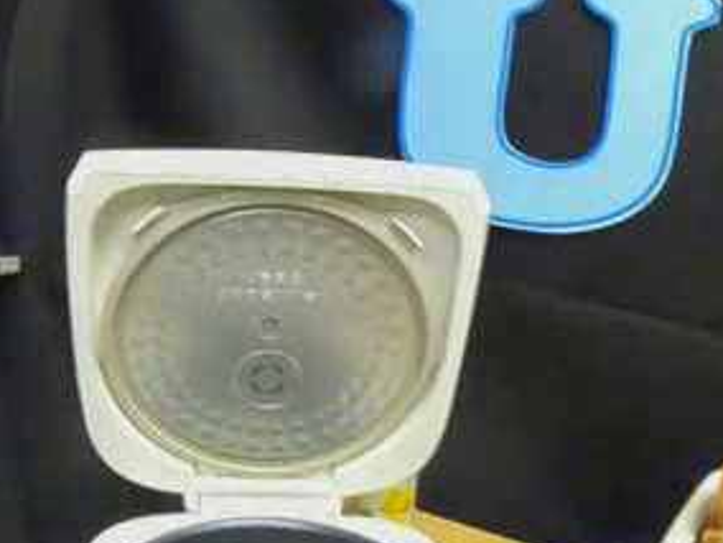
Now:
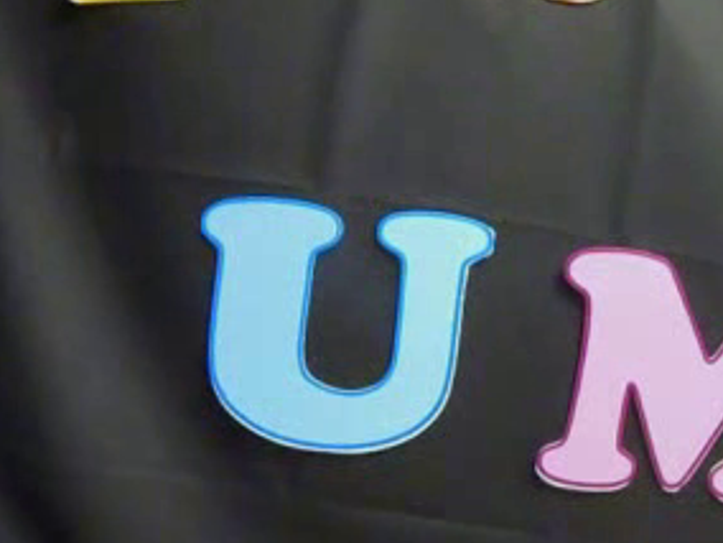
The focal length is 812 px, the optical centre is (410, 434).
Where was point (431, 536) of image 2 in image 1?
[639, 336]
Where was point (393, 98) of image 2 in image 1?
out of view
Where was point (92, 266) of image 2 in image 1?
[278, 40]
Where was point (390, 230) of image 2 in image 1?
out of view
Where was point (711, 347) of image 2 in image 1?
out of view
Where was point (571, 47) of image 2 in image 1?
out of view
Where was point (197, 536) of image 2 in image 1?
hidden
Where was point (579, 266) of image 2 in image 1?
out of view
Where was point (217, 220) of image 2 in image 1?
out of view
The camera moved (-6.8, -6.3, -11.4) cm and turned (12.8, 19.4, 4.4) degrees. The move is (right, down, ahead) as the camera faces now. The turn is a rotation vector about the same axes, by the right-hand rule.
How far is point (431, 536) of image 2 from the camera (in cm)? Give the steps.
Match in image 1: (639, 336)
Lens distortion: too large to triangulate
Depth by eye ≈ 90.2 cm
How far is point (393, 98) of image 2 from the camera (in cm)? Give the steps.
Match in image 1: out of view, so can't triangulate
Depth by eye ≈ 85.0 cm
